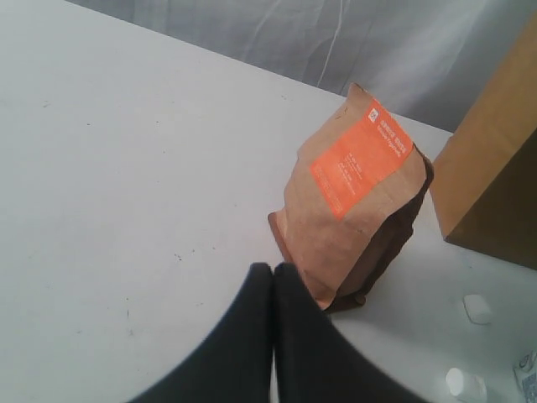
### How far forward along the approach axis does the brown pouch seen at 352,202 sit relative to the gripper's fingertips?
Estimated 20.3 centimetres.

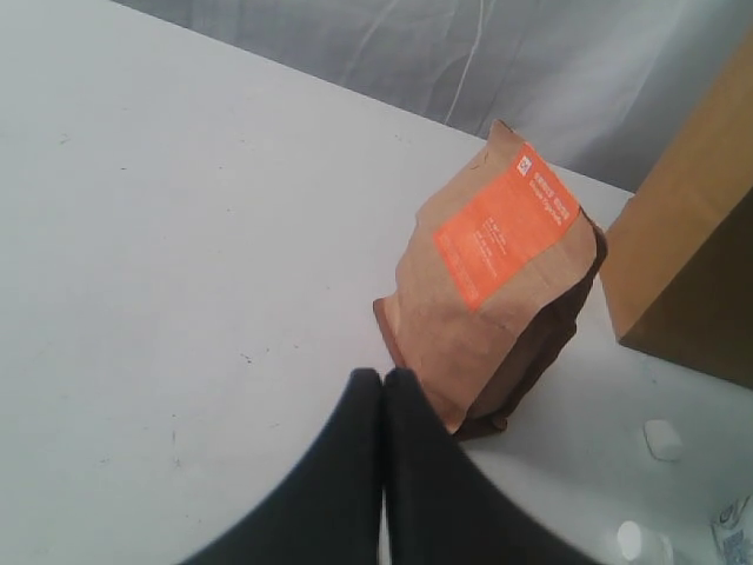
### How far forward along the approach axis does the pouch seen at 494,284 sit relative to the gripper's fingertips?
Estimated 20.3 centimetres.

